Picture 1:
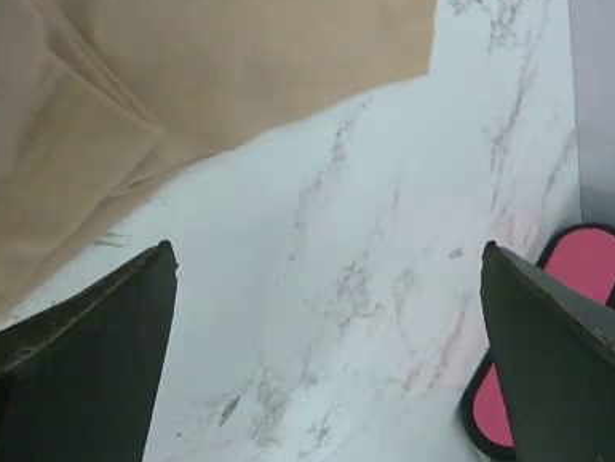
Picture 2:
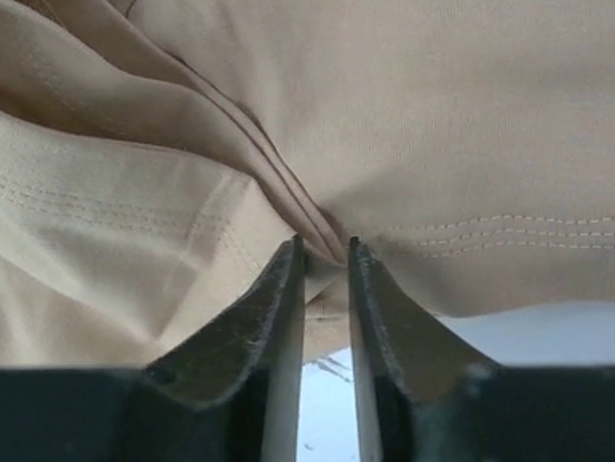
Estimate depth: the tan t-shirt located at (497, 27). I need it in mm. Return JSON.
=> {"estimate_mm": 125}
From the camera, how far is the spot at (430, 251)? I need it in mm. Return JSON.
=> {"estimate_mm": 149}
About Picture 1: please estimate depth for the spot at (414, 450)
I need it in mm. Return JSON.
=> {"estimate_mm": 407}
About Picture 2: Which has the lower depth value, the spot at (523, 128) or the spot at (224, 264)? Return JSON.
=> {"estimate": "spot at (523, 128)"}
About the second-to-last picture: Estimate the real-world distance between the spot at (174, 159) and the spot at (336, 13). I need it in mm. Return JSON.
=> {"estimate_mm": 88}
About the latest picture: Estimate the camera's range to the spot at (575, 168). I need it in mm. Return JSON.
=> {"estimate_mm": 132}
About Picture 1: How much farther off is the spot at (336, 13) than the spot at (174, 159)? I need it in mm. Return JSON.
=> {"estimate_mm": 34}
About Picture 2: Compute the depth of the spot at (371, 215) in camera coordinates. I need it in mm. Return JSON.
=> {"estimate_mm": 152}
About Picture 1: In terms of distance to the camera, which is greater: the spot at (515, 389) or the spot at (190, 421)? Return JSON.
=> {"estimate": "spot at (190, 421)"}
